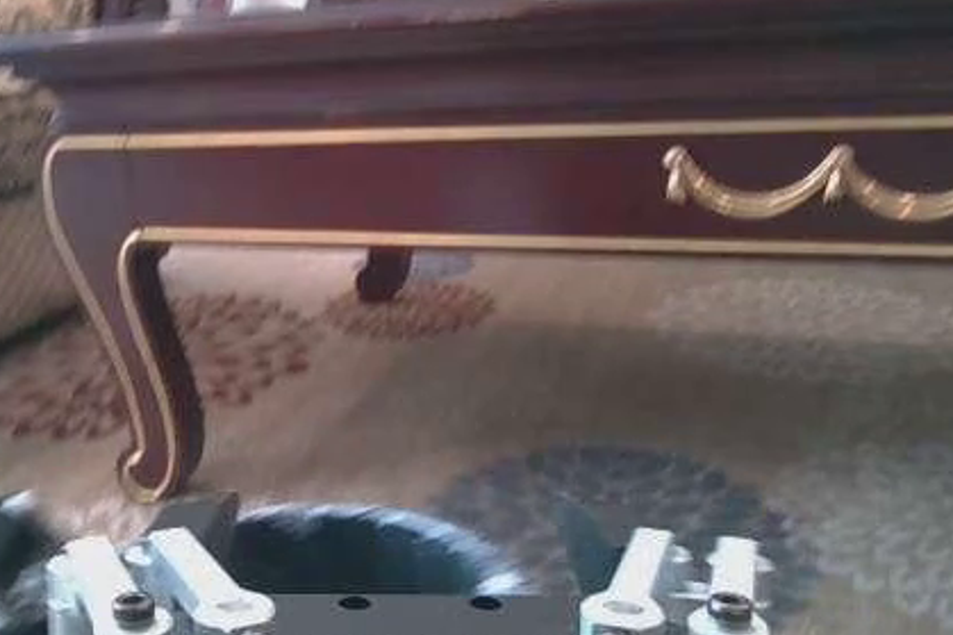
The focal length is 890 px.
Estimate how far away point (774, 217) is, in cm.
66.1
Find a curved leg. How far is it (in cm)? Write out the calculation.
Position in the image: (110, 262)
Opposite edges: (82, 147), (177, 487)
Span in the image = √((177 − 82)² + (487 − 147)²) = 353 px
True span ≈ 38.3 cm
Depth = focal length × true span / span in the image = 890 × 38.3 / 353 = 96.6 cm
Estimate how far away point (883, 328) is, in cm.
129.6
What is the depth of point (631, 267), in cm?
166.6
